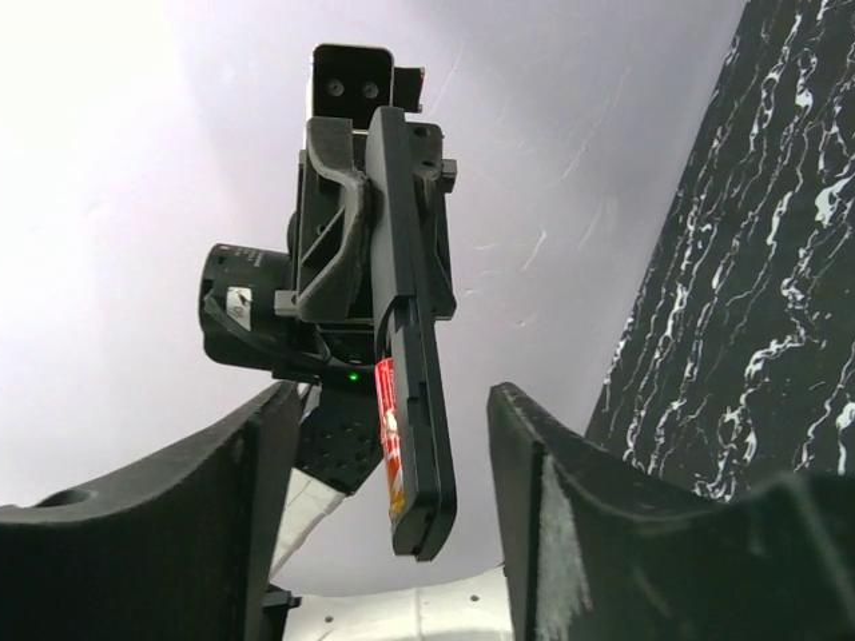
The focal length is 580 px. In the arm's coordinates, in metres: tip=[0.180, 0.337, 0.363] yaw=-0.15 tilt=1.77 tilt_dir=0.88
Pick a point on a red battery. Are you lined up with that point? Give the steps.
Red battery: at (385, 373)
Spot straight below the gripper: (390, 395)
Gap right in the picture ≈ 0.002 m
Gap up in the picture ≈ 0.009 m
Picture right, in the arm's axes = (cos(yaw), sin(yaw)) = (cos(-0.15), sin(-0.15)) = (0.989, -0.149)
Picture up, in the arm's axes = (-sin(yaw), cos(yaw)) = (0.149, 0.989)
Move = gap right × picture right + gap up × picture up = 0.002 × (0.989, -0.149) + 0.009 × (0.149, 0.989) = (0.003, 0.009) m
Goal = tip + move = (0.180, 0.337) + (0.003, 0.009) = (0.183, 0.346) m
Length of the move = √(0.003² + 0.009²) = 0.009 m
Lined up (within 0.02 m)? 0.009 < 0.02, so yes
